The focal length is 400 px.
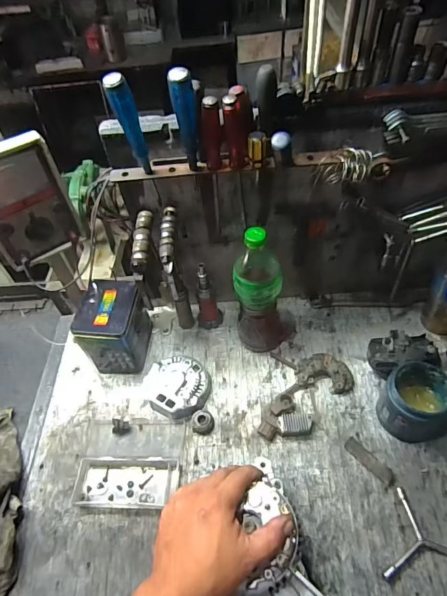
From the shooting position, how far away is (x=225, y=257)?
732 mm

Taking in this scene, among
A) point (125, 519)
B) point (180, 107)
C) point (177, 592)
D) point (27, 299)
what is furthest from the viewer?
point (27, 299)

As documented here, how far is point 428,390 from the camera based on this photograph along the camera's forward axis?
0.634 meters

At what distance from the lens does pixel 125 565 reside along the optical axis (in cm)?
56.1

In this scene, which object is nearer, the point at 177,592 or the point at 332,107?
the point at 177,592

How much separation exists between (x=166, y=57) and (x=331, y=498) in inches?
102.38

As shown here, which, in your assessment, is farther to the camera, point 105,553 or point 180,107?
point 105,553

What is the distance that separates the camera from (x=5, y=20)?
7.061 ft

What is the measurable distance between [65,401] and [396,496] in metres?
0.574

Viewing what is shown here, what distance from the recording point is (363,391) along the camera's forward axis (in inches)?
27.34

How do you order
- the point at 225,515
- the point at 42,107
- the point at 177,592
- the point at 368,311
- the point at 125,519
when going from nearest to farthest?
the point at 177,592, the point at 225,515, the point at 125,519, the point at 368,311, the point at 42,107

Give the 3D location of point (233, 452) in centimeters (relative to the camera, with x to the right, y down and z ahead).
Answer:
(1.6, 25.1, 64.6)

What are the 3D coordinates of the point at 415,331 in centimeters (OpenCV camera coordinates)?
(36.7, 6.5, 75.9)

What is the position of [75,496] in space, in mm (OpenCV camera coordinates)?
(-230, 308, 616)

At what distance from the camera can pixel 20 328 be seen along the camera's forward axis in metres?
0.906

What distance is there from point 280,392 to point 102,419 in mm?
319

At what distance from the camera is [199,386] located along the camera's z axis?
0.697 meters

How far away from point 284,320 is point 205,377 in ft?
0.677

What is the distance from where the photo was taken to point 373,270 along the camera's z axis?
76.0cm

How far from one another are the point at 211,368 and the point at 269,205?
12.57 inches

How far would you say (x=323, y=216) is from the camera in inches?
25.66

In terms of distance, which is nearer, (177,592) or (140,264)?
(177,592)
